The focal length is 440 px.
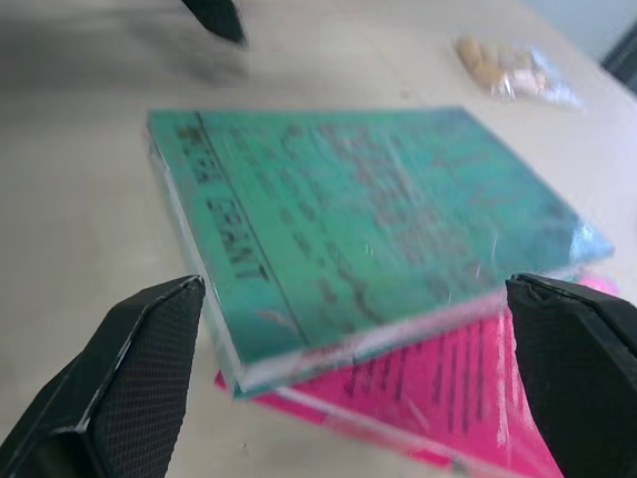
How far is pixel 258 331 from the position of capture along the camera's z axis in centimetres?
17.7

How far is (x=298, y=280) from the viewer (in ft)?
0.655

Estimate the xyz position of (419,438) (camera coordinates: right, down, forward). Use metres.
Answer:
(0.048, 0.095, 0.207)

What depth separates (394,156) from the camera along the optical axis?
28.6 cm

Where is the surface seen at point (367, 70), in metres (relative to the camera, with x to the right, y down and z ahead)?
(0.046, -0.158, 0.415)

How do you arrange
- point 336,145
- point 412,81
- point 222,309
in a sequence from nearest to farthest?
point 222,309, point 336,145, point 412,81

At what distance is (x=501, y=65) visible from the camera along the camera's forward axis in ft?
1.522

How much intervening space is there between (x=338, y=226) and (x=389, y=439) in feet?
0.352

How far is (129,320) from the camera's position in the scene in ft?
0.236

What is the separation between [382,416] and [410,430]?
0.050 feet

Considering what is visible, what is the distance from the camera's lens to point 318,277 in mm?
204

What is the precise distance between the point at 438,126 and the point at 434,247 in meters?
0.126

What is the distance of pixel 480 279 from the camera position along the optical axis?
231 millimetres

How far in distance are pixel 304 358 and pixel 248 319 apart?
0.028 meters

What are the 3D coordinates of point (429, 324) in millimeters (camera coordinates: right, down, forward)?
(54, 42, 216)

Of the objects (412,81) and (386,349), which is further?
(412,81)

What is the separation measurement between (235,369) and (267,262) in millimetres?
51

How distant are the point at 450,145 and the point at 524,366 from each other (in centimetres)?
24.4

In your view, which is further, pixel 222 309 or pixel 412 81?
pixel 412 81

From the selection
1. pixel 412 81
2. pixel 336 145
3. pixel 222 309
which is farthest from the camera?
pixel 412 81

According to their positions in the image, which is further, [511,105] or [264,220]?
[511,105]

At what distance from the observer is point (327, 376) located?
8.22 inches

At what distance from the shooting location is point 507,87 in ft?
1.494
